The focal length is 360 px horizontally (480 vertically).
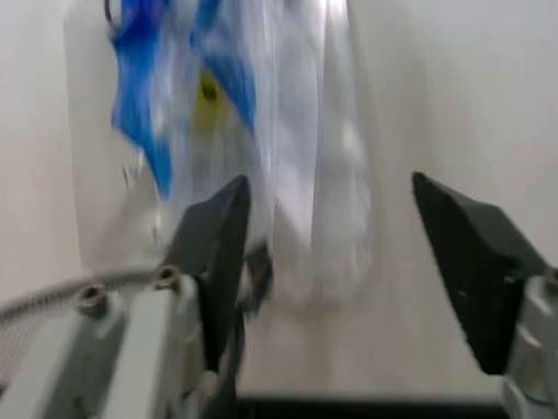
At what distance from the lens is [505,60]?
37.7 cm

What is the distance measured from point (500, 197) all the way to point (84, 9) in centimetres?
56.9

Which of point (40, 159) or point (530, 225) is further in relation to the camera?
point (40, 159)

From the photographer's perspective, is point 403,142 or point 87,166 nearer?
point 403,142

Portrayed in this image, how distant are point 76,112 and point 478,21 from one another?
53.8 centimetres

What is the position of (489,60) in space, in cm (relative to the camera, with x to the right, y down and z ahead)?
(23.5, -12.4, 38.1)

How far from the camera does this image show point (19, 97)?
54.7 centimetres

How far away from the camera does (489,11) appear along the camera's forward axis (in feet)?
1.225

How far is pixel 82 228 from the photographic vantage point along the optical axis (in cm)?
55.8

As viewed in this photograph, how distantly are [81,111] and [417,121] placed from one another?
18.24 inches

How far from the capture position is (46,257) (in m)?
0.585

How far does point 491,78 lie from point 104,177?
521 millimetres

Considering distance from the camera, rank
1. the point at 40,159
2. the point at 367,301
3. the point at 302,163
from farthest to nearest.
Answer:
the point at 40,159, the point at 367,301, the point at 302,163

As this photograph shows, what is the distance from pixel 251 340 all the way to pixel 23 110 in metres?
0.430

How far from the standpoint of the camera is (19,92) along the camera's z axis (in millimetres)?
545

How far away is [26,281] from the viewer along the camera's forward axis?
604 millimetres

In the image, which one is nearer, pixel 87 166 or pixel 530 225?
pixel 530 225

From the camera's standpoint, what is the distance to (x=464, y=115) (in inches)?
15.62

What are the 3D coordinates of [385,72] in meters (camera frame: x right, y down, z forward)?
(0.125, -0.120, 0.409)

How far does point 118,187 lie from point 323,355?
315 mm

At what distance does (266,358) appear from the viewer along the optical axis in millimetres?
502

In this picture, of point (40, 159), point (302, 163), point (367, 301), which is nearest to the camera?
point (302, 163)

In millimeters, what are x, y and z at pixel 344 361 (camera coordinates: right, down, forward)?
(89, 153, 479)
